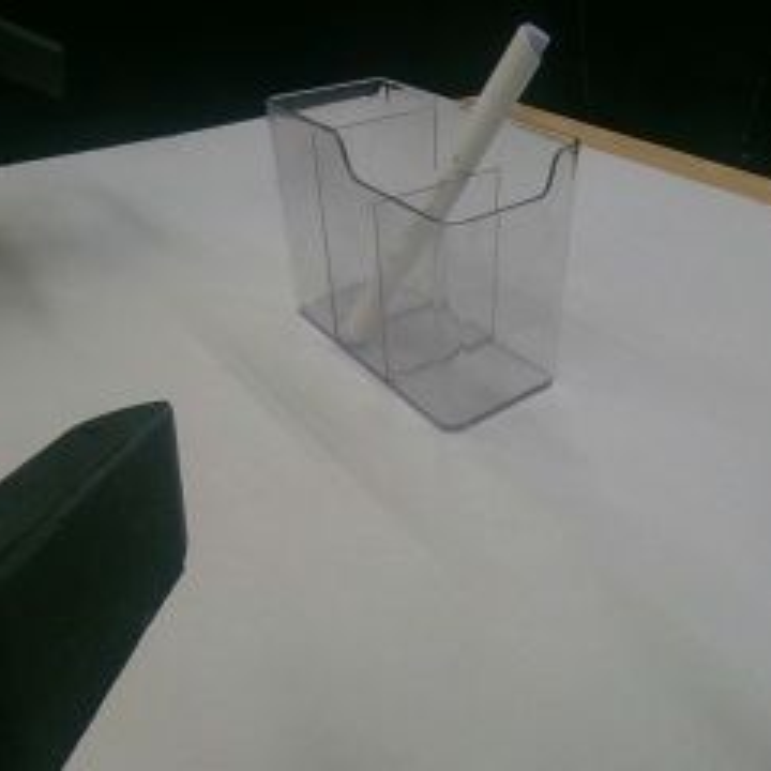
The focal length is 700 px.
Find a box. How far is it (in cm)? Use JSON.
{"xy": [428, 281], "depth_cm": 23.6}
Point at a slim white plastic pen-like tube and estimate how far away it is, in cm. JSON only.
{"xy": [518, 65], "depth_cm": 24.3}
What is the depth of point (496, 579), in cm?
21.5
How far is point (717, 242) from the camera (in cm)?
40.6
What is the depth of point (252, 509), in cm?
24.1
